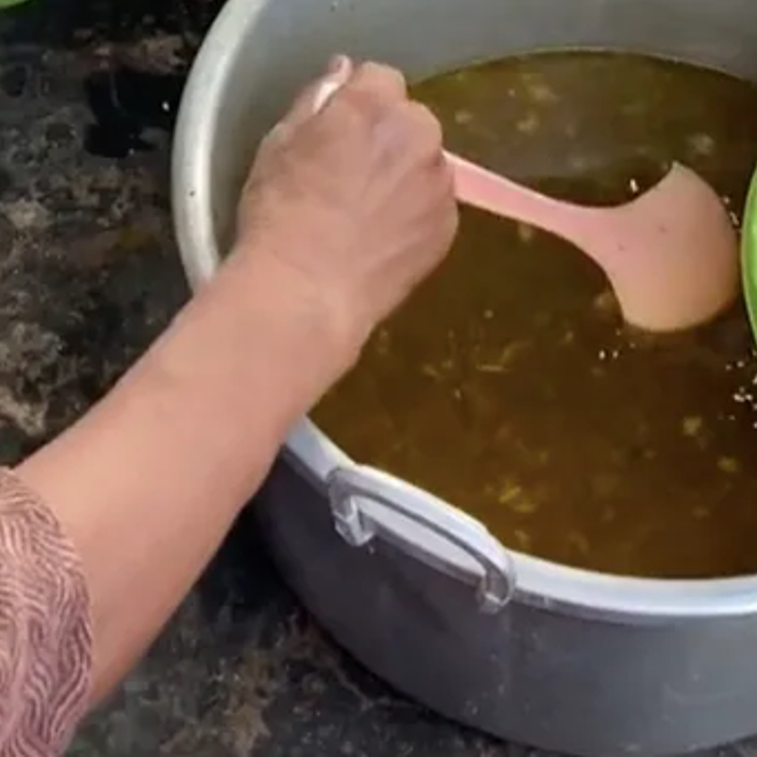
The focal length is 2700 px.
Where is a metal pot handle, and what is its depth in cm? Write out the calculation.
Location: (427, 518)
Edge pixels: (329, 476), (516, 576)
Size in pixels = √((516 - 329)² + (576 - 476)²) = 212 px
Actual size ≈ 8.1 cm
Distance from the camera = focal length × actual size / size in pixels = 2700 × 8.1 / 212 = 103.2 cm
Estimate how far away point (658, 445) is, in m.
1.230
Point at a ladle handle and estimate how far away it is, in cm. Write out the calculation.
Location: (485, 185)
Edge pixels: (318, 92), (564, 229)
Size in pixels = √((564 - 318)² + (229 - 92)²) = 282 px
Actual size ≈ 13.7 cm
Distance from the camera = focal length × actual size / size in pixels = 2700 × 13.7 / 282 = 131.2 cm
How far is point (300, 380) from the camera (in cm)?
104.1
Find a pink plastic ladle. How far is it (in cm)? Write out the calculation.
Location: (629, 240)
Edge pixels: (314, 107), (735, 285)
Size in pixels = √((735 - 314)² + (285 - 107)²) = 457 px
Actual size ≈ 22.1 cm
Distance from the camera = focal length × actual size / size in pixels = 2700 × 22.1 / 457 = 130.6 cm
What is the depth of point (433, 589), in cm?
108.6
